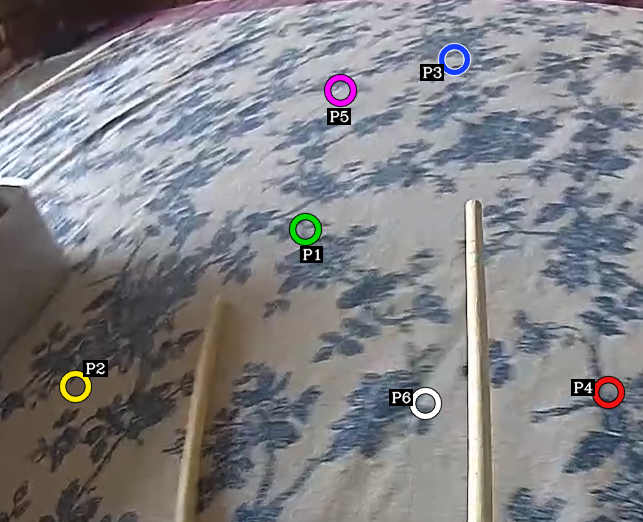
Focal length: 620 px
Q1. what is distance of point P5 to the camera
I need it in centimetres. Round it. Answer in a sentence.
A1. It's roughly 42 centimeters from the lens.

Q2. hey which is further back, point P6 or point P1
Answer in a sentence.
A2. That's point P1.

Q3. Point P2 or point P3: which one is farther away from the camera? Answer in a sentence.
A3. Point P3 is deeper.

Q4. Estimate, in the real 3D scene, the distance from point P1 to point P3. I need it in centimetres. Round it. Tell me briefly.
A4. Approximately 21 centimeters.

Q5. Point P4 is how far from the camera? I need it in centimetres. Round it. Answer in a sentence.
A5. Point P4 sits about 17 centimeters away.

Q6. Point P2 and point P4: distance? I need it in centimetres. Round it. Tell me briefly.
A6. 21 centimeters or so.

